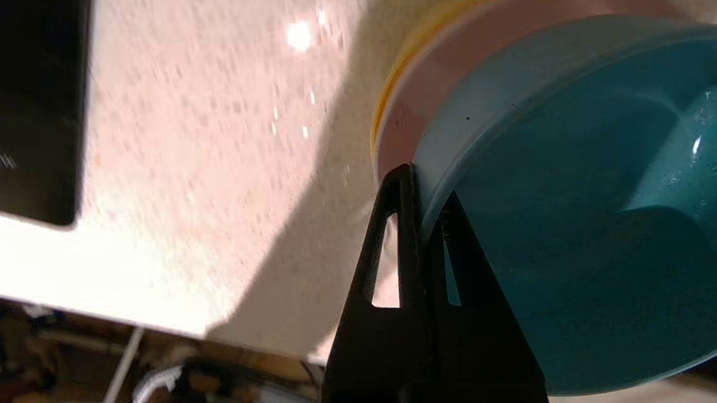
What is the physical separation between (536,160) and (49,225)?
0.274 metres

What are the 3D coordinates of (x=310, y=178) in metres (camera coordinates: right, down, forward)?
(-0.026, -0.013, 0.236)

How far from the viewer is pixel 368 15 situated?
17.8cm

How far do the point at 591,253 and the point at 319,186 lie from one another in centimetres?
14.0

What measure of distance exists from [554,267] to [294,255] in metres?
0.162

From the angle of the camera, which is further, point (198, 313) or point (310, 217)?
point (198, 313)

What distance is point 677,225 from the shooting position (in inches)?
5.95

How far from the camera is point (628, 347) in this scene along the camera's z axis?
15.2cm

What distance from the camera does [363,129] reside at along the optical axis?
215mm

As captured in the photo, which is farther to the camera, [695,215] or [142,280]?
[142,280]

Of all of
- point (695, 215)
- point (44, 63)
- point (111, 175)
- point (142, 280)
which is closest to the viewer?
point (695, 215)

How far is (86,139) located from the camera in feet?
0.714

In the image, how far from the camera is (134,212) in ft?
0.829

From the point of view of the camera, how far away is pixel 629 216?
6.32 inches

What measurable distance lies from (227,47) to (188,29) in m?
0.017

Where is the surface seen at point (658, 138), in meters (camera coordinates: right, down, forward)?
(0.105, -0.022, 0.144)

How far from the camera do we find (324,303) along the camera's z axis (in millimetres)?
315

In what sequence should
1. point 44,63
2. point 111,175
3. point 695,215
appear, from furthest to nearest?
1. point 111,175
2. point 44,63
3. point 695,215

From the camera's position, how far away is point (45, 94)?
0.642 feet

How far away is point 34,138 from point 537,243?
242 mm

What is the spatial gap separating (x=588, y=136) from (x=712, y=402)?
52.0 cm

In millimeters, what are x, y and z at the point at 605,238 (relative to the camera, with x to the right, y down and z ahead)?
(100, 15, 166)

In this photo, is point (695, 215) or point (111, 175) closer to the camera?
point (695, 215)
